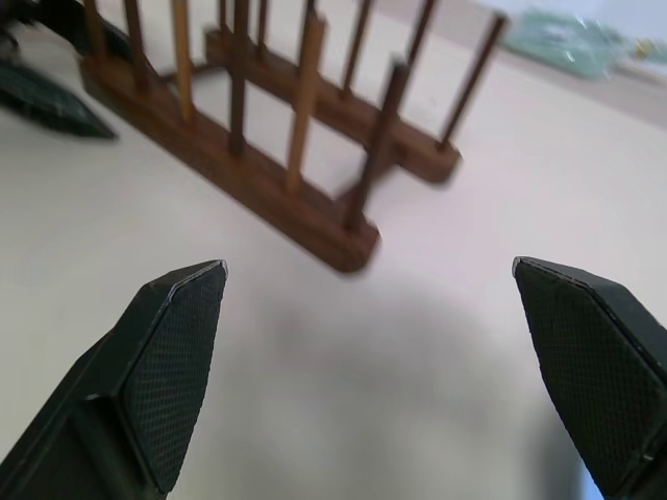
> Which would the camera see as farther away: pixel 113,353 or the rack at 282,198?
the rack at 282,198
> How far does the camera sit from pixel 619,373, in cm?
6.5 cm
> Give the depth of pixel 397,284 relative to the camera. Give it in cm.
19.6 cm
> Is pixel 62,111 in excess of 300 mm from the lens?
no
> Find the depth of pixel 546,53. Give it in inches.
17.9 in
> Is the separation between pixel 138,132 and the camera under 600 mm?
yes
